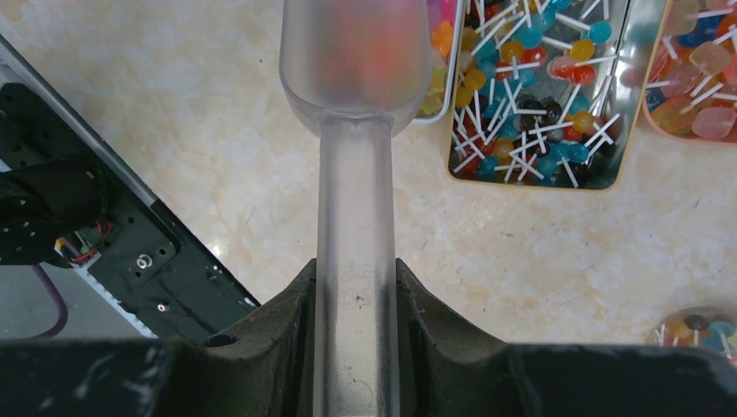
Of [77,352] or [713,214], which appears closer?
[77,352]

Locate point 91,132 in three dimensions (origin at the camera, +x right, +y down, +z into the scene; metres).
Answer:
(-0.249, -0.068, 0.336)

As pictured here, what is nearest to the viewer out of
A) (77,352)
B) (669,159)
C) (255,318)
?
(77,352)

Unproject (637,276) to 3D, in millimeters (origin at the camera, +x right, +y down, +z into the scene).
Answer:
(230, 58, 318)

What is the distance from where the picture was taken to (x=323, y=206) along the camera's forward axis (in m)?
0.121

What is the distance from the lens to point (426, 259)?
33.7 centimetres

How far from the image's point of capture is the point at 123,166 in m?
0.344

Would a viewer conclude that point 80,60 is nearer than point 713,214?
No

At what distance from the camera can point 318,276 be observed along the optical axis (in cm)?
11.5

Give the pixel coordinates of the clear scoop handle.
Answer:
(357, 286)

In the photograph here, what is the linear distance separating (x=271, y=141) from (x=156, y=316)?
0.738 ft

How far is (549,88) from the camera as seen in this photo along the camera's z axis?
27.5 centimetres

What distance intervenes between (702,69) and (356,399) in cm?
29.3

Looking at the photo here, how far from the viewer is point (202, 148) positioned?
328 millimetres

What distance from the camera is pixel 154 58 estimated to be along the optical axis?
12.10 inches

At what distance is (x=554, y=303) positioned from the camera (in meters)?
0.336

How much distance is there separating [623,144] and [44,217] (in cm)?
41.0
